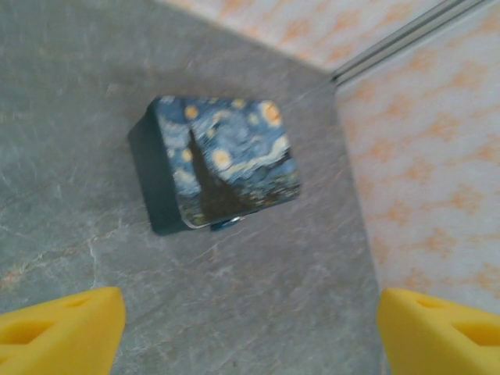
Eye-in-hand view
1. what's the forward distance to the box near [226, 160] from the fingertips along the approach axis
23.0 cm.
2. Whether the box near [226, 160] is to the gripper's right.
No.
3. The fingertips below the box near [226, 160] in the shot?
Yes.
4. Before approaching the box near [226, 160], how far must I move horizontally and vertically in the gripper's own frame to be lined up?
2.5 cm left, 4.1 cm down.
